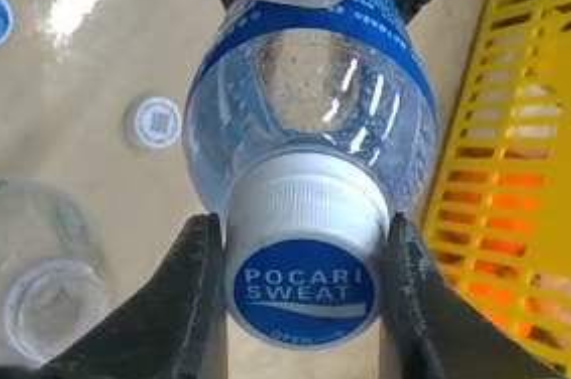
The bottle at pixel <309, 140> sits 0.147 m from the camera.
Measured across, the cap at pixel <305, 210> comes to 0.025 m.
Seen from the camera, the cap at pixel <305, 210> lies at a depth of 0.130 m.
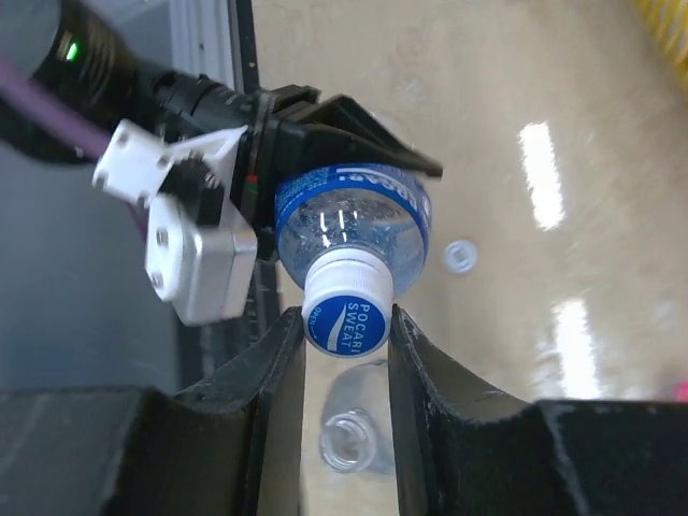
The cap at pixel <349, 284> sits 0.131 m from the camera.
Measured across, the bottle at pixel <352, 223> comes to 0.062 m.
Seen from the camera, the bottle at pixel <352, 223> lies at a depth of 0.163 m.
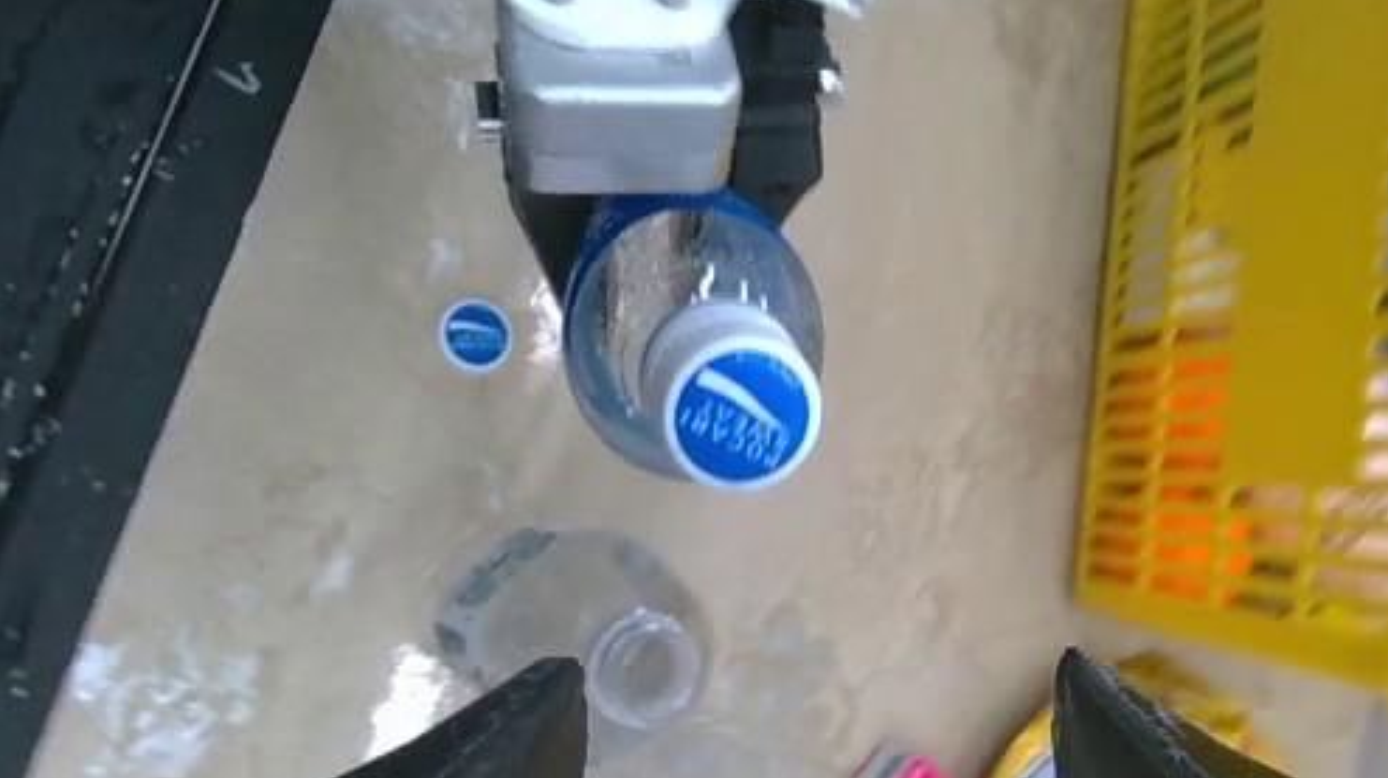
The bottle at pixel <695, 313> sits 0.208 m from the camera.
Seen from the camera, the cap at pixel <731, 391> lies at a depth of 0.196 m.
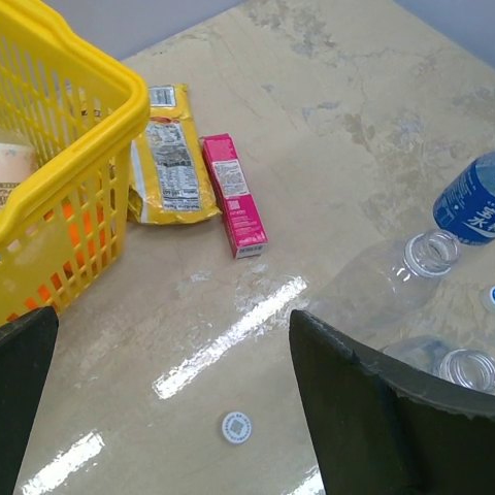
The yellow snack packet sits 0.479 m from the camera.
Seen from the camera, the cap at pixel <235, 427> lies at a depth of 0.394 m.
